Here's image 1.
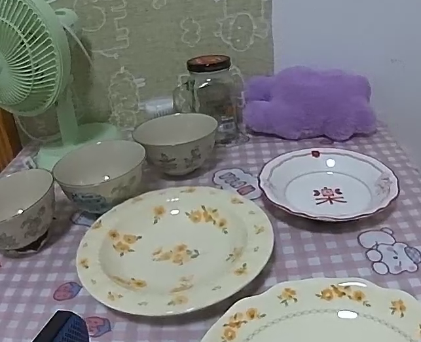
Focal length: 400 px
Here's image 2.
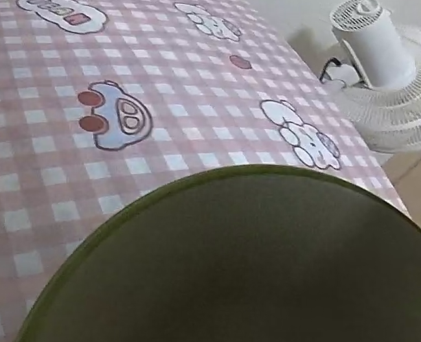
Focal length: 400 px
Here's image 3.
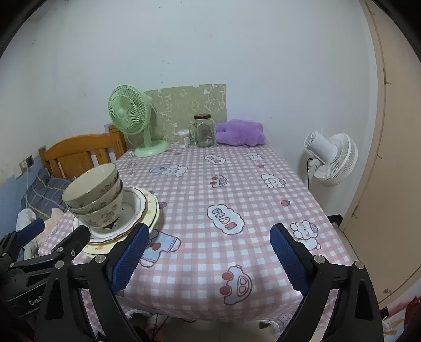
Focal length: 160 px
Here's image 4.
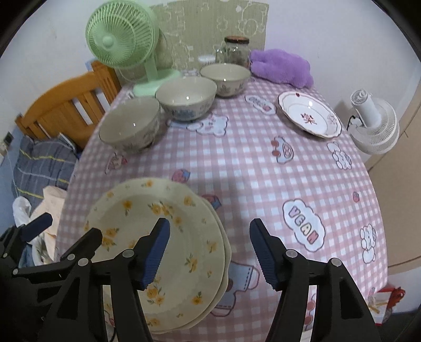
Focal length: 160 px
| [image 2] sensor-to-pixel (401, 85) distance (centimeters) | 63.2 |
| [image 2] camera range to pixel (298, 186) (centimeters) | 9.5 |
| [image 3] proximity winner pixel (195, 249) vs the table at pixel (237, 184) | pixel (195, 249) |
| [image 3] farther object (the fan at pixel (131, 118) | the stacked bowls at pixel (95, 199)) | fan |
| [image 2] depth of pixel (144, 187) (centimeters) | 21.1 |
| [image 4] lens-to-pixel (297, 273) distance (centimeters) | 5.7 |
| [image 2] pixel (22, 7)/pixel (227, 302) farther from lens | pixel (22, 7) |
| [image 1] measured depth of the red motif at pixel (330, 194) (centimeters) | 49.9 |
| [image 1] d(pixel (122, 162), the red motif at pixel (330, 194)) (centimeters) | 27.9 |
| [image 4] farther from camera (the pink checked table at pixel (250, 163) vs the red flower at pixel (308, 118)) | red flower |
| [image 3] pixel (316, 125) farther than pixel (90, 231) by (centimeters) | 45.5 |
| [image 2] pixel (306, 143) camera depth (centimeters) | 31.9 |
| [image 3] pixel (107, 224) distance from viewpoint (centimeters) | 24.3 |
